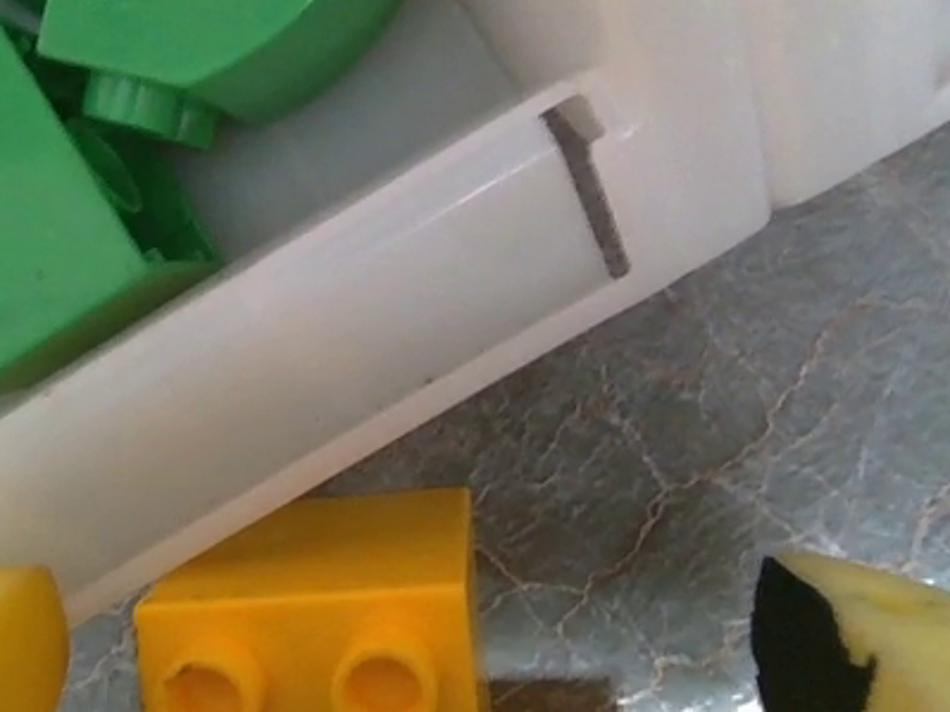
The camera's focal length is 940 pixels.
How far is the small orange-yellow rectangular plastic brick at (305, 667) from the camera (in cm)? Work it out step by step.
Actual span ≈ 3.2 cm
Edges: (139, 677), (477, 657)
Span in pixels = √((477 - 139)² + (677 - 657)²) = 339 px
Depth = focal length × actual span / span in pixels = 940 × 3.2 / 339 = 8.9 cm
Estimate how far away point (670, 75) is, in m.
0.075
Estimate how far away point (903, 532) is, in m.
0.118
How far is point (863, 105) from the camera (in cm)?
8.4
